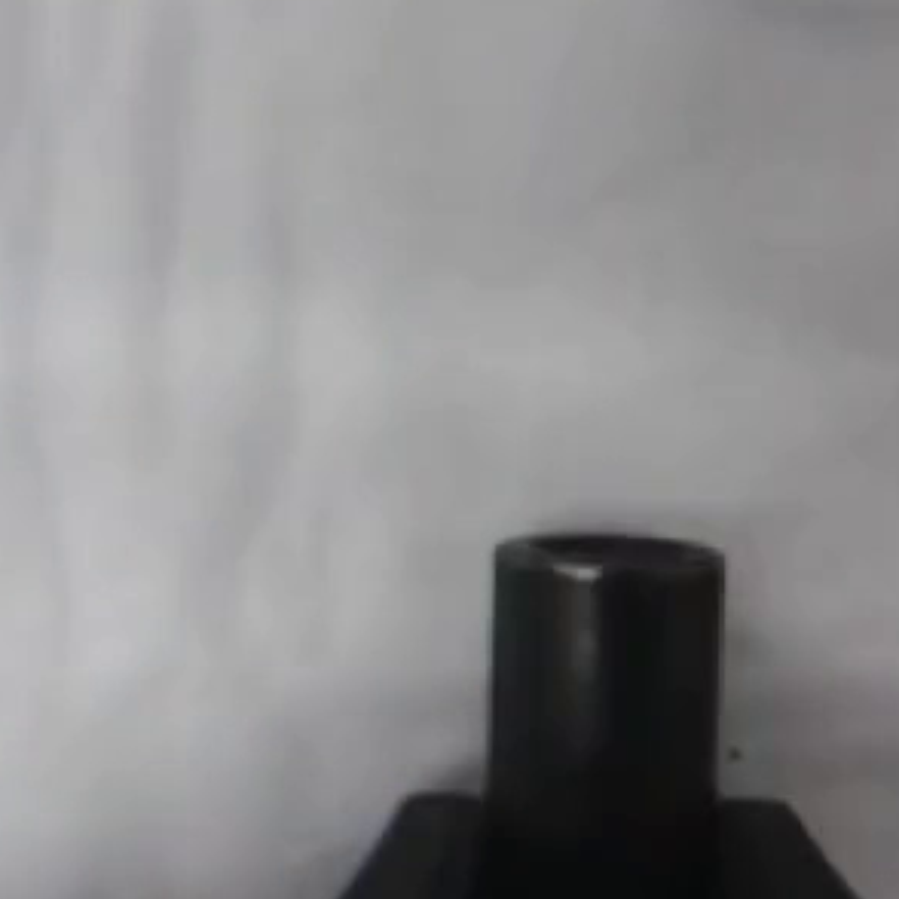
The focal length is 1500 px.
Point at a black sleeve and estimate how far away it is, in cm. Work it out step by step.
Pixel: (610, 723)
Edges: (488, 770), (717, 778)
Apparent size = √((717 − 488)² + (778 − 770)²) = 229 px
True size ≈ 1.8 cm
Depth = focal length × true size / apparent size = 1500 × 1.8 / 229 = 11.8 cm
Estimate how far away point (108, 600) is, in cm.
12.0
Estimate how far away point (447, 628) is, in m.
0.124
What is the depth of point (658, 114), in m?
0.123
